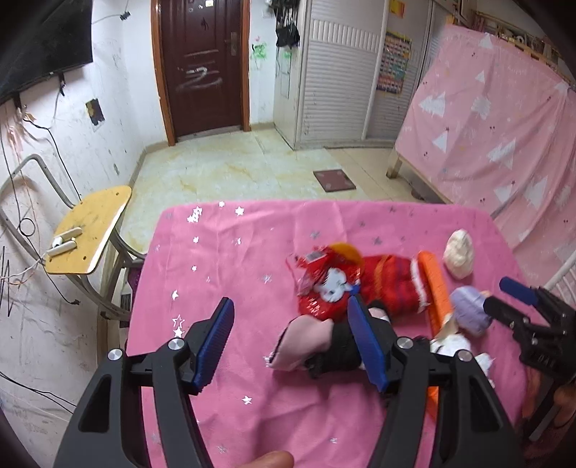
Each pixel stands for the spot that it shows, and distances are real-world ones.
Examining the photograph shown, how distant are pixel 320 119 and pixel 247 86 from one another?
32.87 inches

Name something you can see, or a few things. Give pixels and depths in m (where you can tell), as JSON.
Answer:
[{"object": "dark door", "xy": [202, 68], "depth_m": 1.480}, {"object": "pink-draped bed", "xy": [496, 119]}, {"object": "red foil wrapper", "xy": [325, 288], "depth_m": 0.174}, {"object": "yellow-seated chair", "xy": [90, 230]}, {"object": "pink cloth", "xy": [230, 273], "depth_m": 0.207}]

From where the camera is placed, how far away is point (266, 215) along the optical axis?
258 mm

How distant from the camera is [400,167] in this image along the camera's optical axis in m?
1.620

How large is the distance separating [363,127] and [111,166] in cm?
222.1

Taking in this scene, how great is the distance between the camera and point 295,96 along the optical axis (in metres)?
1.505

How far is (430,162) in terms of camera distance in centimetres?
124.9

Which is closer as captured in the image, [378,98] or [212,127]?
[378,98]

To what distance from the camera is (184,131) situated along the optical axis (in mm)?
1919

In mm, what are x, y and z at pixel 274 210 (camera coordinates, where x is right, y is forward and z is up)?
(-19, 265, 43)

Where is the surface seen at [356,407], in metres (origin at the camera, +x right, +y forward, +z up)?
(0.053, 0.135, -0.128)

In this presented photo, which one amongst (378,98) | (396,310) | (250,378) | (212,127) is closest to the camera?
(250,378)

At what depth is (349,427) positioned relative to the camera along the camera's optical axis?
0.124m

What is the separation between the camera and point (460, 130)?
3.141ft

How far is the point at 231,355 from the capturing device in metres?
0.159

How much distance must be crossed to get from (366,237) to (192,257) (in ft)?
0.643

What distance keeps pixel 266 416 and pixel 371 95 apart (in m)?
2.250

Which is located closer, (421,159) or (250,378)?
(250,378)
